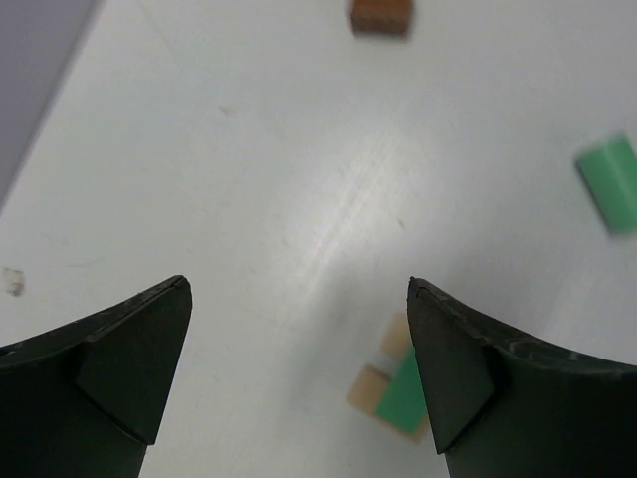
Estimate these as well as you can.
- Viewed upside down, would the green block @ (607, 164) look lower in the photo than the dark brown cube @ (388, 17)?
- No
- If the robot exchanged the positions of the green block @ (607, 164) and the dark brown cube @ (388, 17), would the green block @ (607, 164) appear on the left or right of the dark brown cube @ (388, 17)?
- Left
